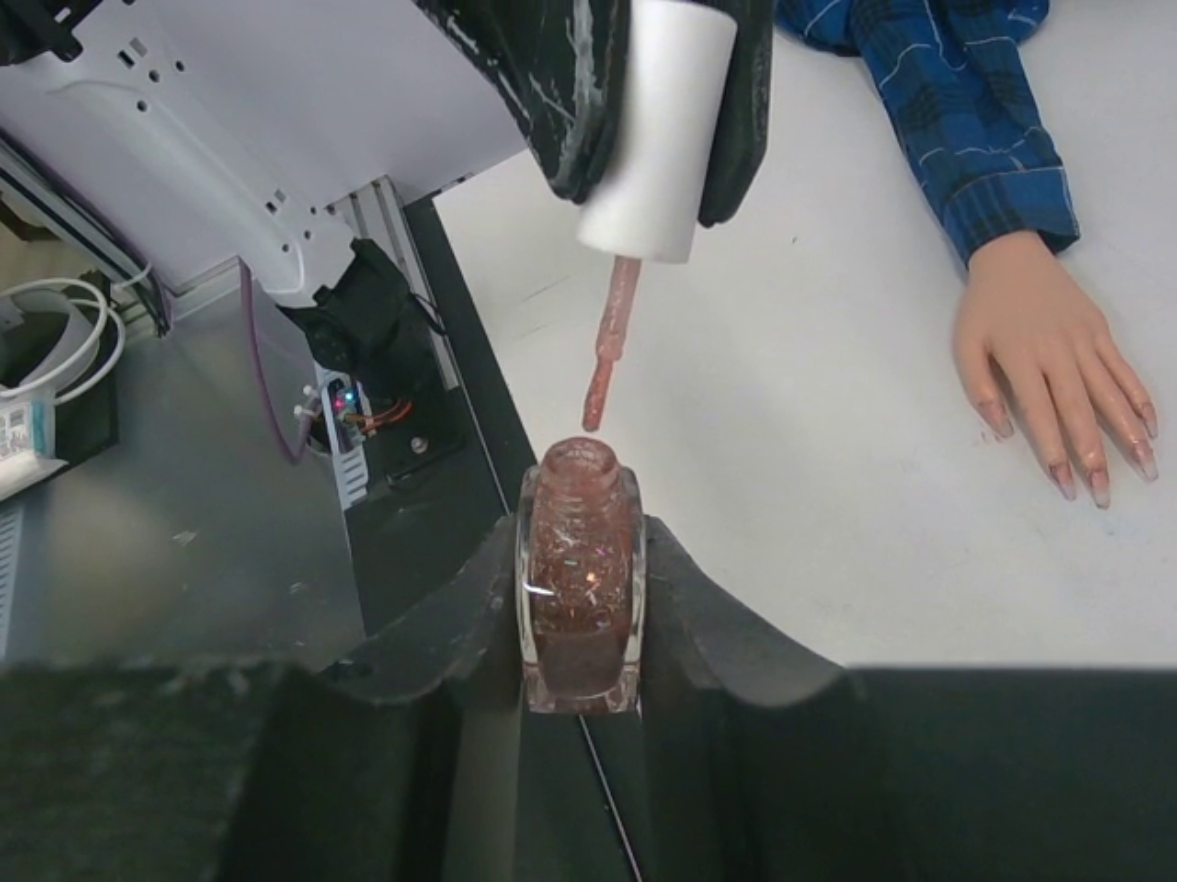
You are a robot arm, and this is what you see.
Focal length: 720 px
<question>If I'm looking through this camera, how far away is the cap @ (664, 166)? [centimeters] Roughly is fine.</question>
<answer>About 9 cm from the camera.</answer>
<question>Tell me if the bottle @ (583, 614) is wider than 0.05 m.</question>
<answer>No</answer>
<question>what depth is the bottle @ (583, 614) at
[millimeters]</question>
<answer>Its depth is about 110 mm.</answer>
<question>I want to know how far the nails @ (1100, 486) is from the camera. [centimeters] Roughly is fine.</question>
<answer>42 cm.</answer>
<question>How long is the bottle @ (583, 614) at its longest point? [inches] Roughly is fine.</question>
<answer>That's around 2 in.</answer>
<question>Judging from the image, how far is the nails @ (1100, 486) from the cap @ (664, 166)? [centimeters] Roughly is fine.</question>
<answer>Roughly 45 cm.</answer>
